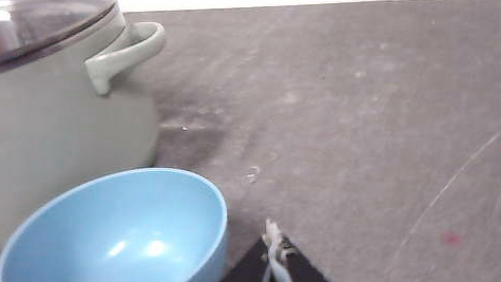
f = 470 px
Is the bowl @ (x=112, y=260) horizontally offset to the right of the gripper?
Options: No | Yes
No
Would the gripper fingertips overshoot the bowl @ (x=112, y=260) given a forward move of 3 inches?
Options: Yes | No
No
